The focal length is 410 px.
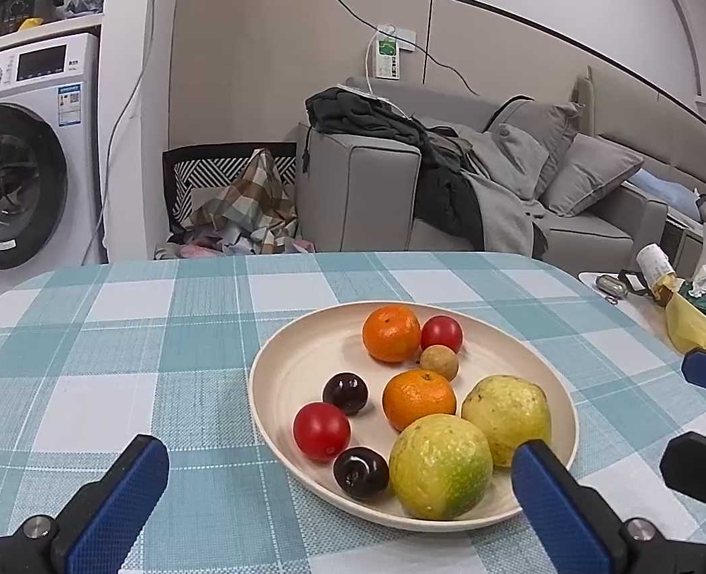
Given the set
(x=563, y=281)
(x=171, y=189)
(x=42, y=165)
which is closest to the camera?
(x=563, y=281)

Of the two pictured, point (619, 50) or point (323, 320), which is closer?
point (323, 320)

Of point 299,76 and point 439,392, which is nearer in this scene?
point 439,392

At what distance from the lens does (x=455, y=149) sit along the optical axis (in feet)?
3.80

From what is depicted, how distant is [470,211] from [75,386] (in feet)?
3.22

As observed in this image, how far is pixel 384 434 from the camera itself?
0.22 metres

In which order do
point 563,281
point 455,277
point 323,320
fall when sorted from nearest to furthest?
point 323,320 → point 455,277 → point 563,281

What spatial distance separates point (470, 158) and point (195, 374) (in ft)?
3.89

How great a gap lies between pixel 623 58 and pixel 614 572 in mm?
2704

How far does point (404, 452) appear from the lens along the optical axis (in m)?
0.17

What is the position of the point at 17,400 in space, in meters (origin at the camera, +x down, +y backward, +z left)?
(0.071, -0.198, 0.223)

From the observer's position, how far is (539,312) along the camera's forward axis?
399mm

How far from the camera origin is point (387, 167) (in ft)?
3.08

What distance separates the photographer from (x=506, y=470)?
0.662 feet

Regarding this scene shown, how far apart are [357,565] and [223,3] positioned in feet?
5.63

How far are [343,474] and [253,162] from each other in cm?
148.4

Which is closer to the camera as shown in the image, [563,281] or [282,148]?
[563,281]

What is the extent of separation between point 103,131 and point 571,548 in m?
1.20

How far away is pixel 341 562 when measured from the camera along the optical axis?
0.15 metres

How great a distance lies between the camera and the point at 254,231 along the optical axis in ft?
4.71

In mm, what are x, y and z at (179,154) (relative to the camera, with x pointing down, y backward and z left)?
(-512, -1404, 647)

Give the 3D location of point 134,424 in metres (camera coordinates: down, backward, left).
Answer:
(0.078, -0.206, 0.127)

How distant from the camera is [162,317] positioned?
1.035ft
